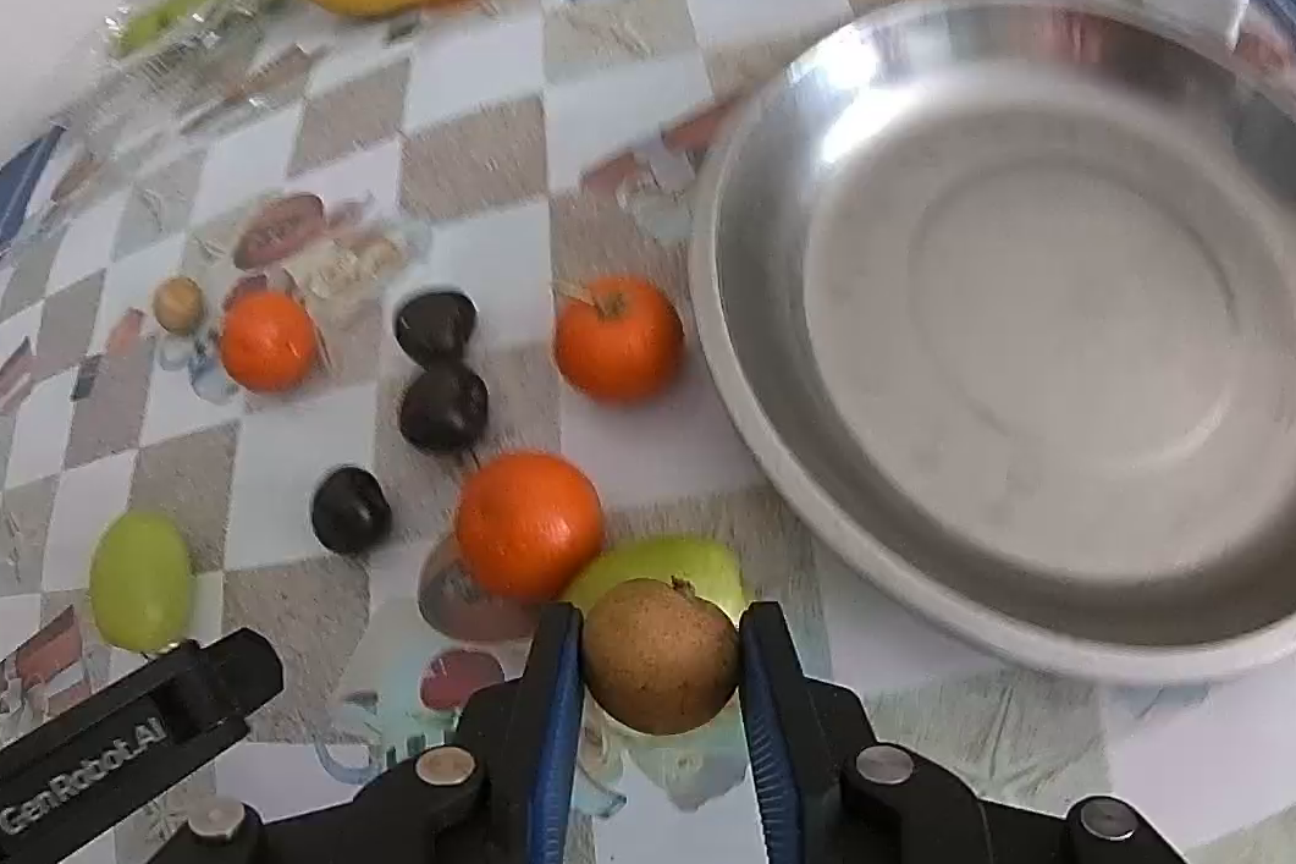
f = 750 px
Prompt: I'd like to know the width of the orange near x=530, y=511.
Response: about 0.038 metres

